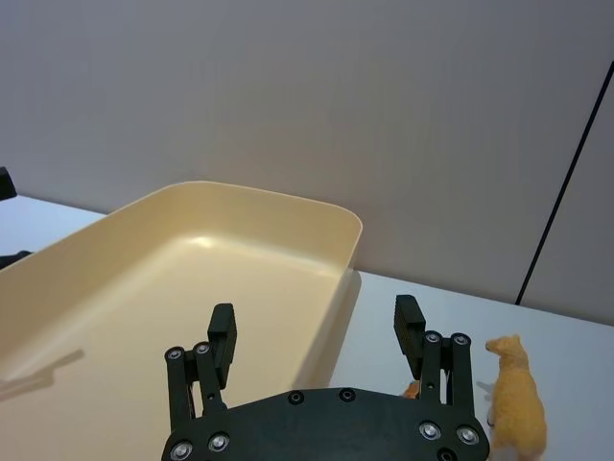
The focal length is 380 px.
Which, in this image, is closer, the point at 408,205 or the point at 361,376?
the point at 361,376

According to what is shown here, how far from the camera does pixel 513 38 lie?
12.65 inches

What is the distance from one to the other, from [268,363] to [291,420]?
23.8cm

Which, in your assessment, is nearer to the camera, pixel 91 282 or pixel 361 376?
pixel 361 376

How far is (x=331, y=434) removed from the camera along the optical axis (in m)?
0.103

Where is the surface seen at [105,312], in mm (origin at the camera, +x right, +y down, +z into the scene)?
(-198, 80, 364)

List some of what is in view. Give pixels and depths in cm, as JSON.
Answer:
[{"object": "orange toy animal", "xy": [516, 394], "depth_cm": 25.4}, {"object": "central storage box", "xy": [270, 196], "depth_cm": 44.5}]

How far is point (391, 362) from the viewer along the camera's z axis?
0.339 m

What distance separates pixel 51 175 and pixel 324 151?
401 millimetres

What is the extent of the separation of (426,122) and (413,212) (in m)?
0.099

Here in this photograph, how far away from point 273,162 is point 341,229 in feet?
0.357

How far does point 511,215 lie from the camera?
39.2cm

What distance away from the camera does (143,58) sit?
1.361 feet

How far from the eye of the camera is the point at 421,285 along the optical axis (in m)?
0.440

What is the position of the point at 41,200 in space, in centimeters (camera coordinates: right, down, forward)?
(-39.9, -4.5, 55.7)

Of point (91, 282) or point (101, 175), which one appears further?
point (101, 175)

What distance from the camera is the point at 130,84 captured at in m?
0.435

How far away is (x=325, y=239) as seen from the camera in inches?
17.59
